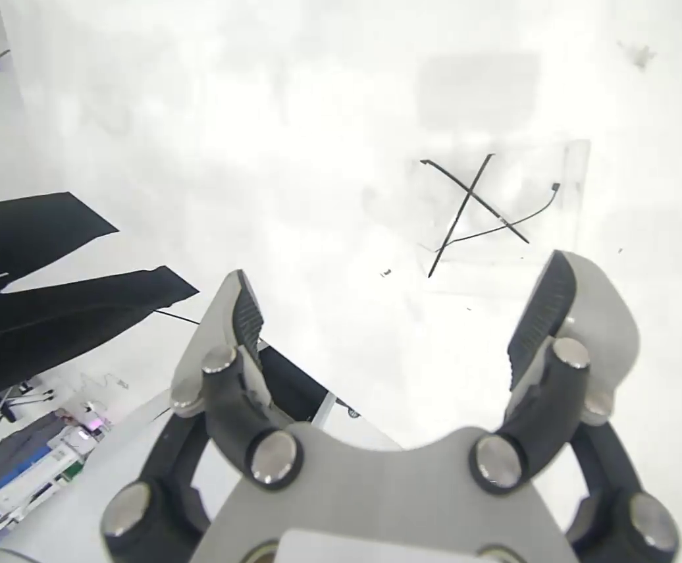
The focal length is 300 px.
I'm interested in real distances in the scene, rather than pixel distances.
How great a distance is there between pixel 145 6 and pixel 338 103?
7.18 inches

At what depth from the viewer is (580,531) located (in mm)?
62

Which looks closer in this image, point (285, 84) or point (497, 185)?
point (497, 185)

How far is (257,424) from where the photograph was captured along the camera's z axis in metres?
0.076

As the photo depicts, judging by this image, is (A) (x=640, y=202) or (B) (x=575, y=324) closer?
(B) (x=575, y=324)

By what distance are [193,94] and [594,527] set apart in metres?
0.343

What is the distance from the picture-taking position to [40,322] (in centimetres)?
77.0

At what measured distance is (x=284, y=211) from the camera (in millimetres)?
278

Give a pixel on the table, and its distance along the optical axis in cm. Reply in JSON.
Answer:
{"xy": [205, 123], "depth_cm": 27.0}

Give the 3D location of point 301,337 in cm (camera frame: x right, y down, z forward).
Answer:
(-4.2, 6.3, 36.5)

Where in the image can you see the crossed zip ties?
[471,194]

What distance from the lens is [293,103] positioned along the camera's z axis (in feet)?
0.715

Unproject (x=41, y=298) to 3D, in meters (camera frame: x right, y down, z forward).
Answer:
(-0.663, 0.028, 0.798)

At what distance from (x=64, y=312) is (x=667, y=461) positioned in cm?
106.9

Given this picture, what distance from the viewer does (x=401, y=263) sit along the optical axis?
9.55 inches

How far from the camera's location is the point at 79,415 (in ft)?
12.555

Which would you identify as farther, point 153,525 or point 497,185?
point 497,185

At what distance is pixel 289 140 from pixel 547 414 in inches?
9.53

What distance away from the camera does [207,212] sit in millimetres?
331
